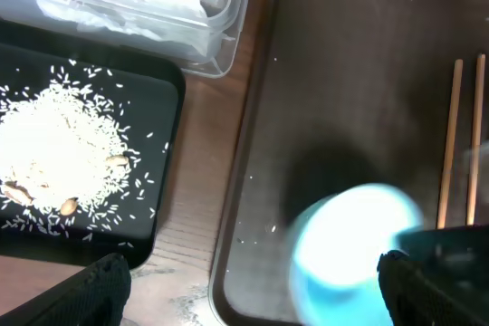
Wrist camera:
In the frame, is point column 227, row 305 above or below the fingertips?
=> Point column 227, row 305 appears below the fingertips in the frame.
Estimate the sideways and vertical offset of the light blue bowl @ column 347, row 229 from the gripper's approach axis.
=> Go 8.7 cm to the right and 10.0 cm down.
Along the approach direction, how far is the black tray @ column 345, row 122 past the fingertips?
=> The black tray @ column 345, row 122: 23.5 cm.
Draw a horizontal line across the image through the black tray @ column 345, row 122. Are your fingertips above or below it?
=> In the image, the fingertips are below the black tray @ column 345, row 122.
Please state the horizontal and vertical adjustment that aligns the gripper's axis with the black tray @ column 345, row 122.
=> The sideways and vertical offset from the gripper's axis to the black tray @ column 345, row 122 is 10.1 cm to the right and 2.8 cm down.
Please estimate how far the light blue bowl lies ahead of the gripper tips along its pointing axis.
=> 14.4 cm in the pointing direction.
